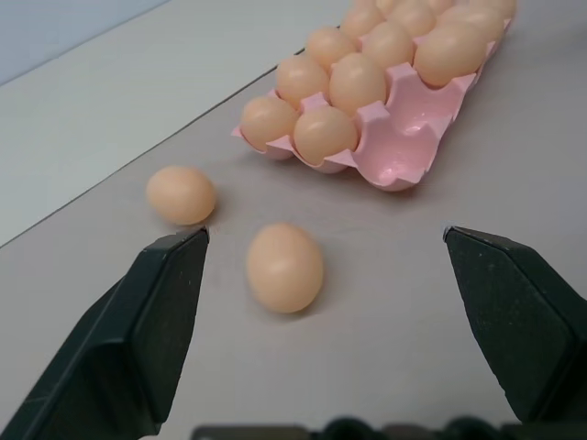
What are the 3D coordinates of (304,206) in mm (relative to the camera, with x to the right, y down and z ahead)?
(7, -10, 230)

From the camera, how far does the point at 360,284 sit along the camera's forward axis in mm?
184

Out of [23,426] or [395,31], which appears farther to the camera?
[395,31]

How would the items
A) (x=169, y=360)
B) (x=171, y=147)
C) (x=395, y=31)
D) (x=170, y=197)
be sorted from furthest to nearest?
(x=171, y=147)
(x=395, y=31)
(x=170, y=197)
(x=169, y=360)

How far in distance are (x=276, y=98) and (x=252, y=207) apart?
3.04 inches

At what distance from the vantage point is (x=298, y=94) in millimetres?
257

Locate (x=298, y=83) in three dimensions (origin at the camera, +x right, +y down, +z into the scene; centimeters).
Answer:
(0.4, -9.9, 25.7)

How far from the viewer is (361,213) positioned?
21.6cm

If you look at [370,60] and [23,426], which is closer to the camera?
[23,426]

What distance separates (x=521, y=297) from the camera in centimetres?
7.1

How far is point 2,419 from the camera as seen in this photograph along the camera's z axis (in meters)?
0.18

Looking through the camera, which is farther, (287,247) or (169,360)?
(287,247)

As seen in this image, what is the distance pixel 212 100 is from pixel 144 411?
1.051ft

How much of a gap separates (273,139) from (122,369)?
19.3 cm

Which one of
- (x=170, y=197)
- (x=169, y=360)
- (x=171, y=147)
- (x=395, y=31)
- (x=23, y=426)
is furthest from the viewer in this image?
(x=171, y=147)

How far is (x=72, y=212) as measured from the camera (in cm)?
27.9

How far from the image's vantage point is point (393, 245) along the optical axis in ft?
0.64

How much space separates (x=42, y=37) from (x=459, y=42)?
58.2 centimetres

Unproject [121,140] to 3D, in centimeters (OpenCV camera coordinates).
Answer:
(-16.0, -7.6, 33.3)

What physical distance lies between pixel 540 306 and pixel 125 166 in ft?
1.03

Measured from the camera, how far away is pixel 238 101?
334 millimetres

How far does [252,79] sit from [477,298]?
0.32 m

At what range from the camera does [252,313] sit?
187 mm
